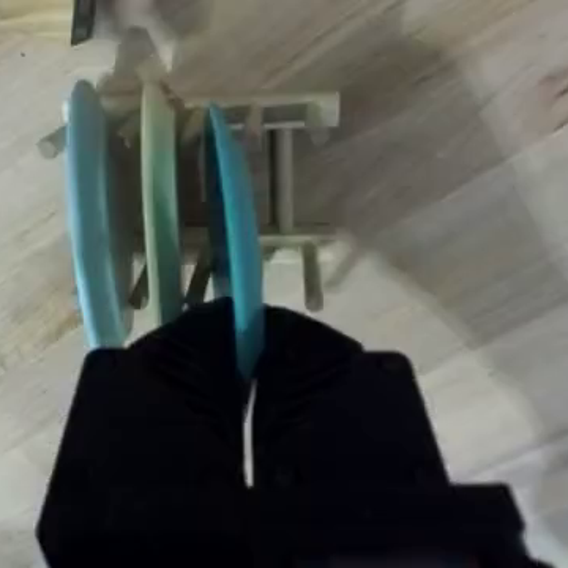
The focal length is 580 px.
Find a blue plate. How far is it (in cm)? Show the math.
Location: (92, 221)
Edges: (68, 217), (109, 212)
Span in pixels = √((109 − 68)² + (217 − 212)²) = 41 px
Actual span ≈ 1.4 cm
Depth = focal length × actual span / span in pixels = 580 × 1.4 / 41 = 19.8 cm
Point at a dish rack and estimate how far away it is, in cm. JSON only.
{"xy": [286, 158], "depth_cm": 27.5}
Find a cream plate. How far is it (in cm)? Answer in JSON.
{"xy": [156, 188], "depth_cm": 19.9}
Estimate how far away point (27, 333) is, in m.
0.336
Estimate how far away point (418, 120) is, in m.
0.272
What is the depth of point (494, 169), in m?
0.280
